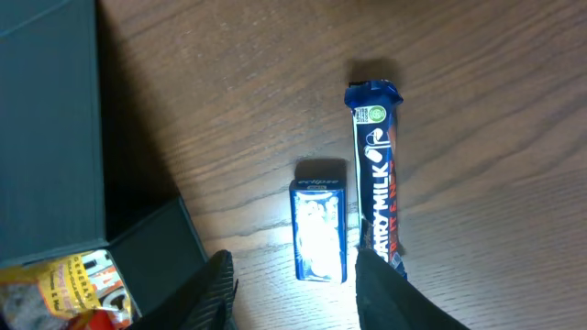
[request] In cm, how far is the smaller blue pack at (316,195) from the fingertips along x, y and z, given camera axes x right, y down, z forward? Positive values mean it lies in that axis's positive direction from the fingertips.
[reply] (1.8, -1.3, 10.9)
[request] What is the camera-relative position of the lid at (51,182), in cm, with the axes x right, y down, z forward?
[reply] (-16.2, 1.3, 19.9)
